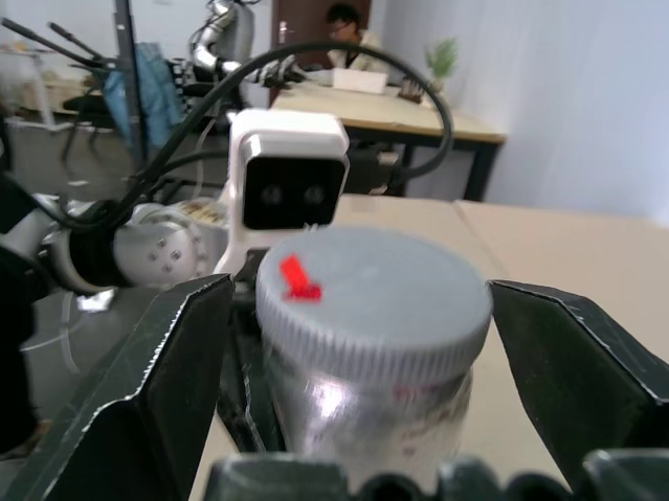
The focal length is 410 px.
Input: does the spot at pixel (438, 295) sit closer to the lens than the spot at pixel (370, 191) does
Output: Yes.
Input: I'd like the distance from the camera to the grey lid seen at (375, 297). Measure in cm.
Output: 8.7 cm.
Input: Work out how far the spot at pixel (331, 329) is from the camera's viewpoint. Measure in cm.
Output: 7.7 cm.
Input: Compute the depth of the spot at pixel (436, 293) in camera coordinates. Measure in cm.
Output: 9.1 cm.
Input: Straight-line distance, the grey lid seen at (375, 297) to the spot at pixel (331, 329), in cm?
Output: 1.5 cm.
